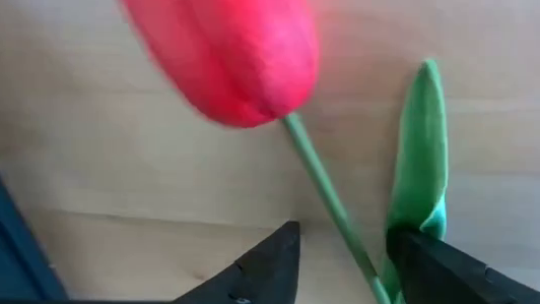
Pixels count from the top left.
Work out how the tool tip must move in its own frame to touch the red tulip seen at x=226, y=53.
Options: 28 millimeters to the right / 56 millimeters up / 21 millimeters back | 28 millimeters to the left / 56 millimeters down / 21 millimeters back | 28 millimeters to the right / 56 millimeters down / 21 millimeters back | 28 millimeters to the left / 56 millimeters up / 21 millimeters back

28 millimeters to the left / 56 millimeters up / 21 millimeters back

